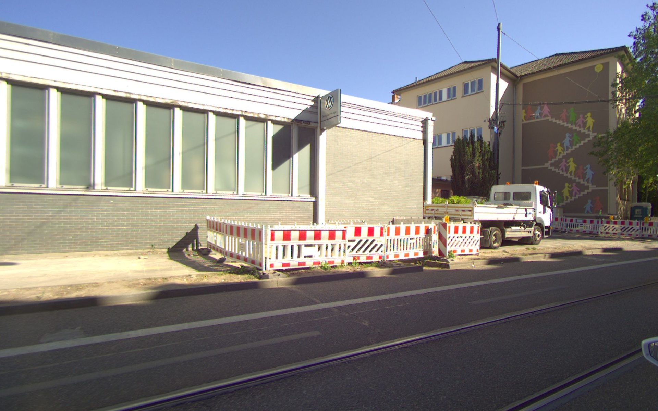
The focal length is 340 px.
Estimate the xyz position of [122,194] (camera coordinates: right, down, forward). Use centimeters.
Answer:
(-622, -40, 1003)

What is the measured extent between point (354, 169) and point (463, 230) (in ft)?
16.5

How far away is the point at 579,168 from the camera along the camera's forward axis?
28.9 meters

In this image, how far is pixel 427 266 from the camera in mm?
9201

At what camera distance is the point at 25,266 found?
760 centimetres

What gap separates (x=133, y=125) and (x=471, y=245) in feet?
37.2

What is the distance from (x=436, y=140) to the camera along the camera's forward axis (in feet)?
110

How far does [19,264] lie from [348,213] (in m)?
10.2

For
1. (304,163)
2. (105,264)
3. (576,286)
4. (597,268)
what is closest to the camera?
(576,286)

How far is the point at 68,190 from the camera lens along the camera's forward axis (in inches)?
368

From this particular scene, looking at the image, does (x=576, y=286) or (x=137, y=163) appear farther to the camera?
(x=137, y=163)

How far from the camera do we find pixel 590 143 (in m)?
25.5

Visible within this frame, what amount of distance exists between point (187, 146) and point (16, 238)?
494 centimetres

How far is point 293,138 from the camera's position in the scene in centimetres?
1281

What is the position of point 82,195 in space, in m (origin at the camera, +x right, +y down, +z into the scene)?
(-7.05, -0.35, 9.53)

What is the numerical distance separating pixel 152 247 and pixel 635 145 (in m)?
30.2

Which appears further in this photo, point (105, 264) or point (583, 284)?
point (105, 264)

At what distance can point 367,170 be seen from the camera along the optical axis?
14552 millimetres

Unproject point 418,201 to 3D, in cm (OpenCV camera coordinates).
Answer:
(414, -31, 1611)

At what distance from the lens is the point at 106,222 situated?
9830 mm

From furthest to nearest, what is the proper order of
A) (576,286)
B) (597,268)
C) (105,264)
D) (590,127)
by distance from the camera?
(590,127) → (597,268) → (105,264) → (576,286)

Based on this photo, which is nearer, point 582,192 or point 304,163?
point 304,163

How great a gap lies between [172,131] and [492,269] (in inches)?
400
